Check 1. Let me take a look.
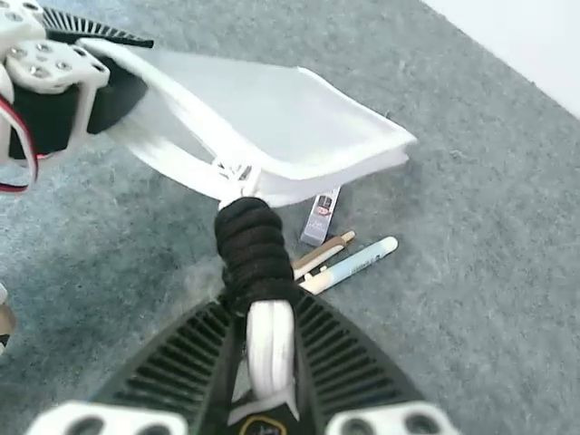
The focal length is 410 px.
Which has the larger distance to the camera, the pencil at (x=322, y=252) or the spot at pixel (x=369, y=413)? pencil at (x=322, y=252)
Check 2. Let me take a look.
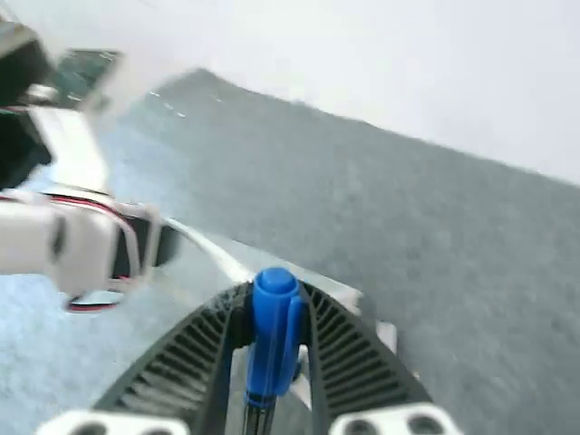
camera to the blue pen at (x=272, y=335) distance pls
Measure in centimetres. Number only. 12.1
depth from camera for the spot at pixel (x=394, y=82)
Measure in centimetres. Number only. 55.0
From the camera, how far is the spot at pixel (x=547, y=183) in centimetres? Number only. 51.7
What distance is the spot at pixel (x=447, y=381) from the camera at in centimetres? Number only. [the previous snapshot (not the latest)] 29.5
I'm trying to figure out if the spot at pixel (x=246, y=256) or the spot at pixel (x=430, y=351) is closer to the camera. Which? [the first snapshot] spot at pixel (x=246, y=256)
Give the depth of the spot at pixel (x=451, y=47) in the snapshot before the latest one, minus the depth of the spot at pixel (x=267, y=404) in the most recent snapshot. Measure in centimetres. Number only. 37.0
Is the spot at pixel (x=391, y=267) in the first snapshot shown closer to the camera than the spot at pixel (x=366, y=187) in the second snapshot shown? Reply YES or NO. YES.
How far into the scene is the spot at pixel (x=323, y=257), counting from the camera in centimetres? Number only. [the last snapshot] 48.2
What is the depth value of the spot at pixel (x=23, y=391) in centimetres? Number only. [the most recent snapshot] 41.5
